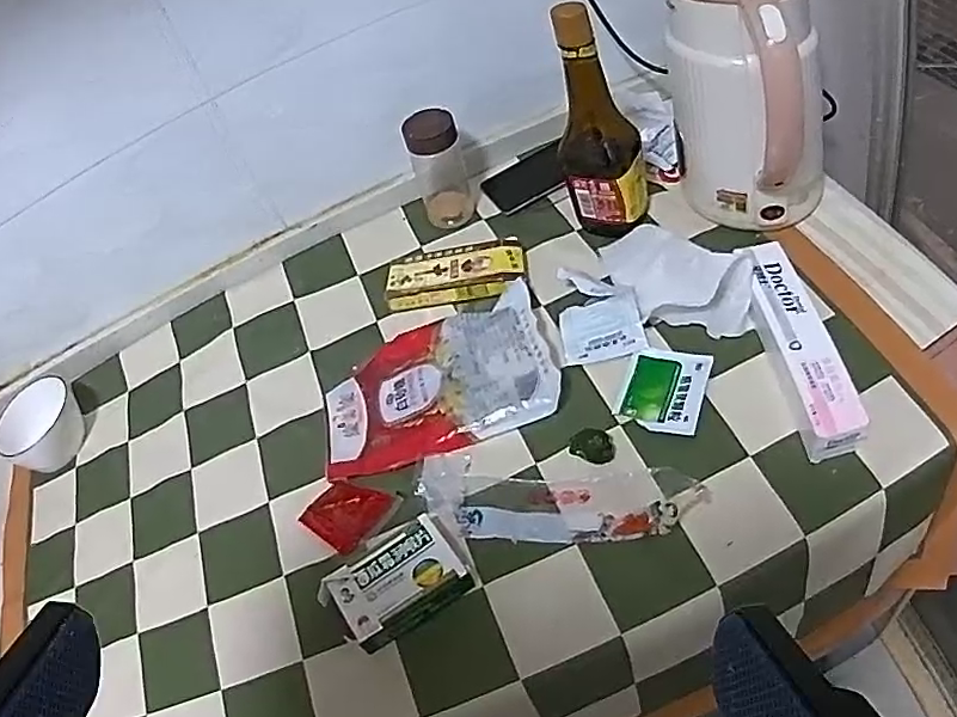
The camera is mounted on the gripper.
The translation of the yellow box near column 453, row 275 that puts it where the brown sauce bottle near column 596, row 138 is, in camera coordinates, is 5 inches to the right, 5 inches up and 4 inches back.
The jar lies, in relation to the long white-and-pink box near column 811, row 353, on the left side of it in the image.
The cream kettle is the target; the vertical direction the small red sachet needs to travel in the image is up.
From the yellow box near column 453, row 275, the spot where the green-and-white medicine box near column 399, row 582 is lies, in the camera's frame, 2 inches to the left, 10 inches down and 7 inches back.
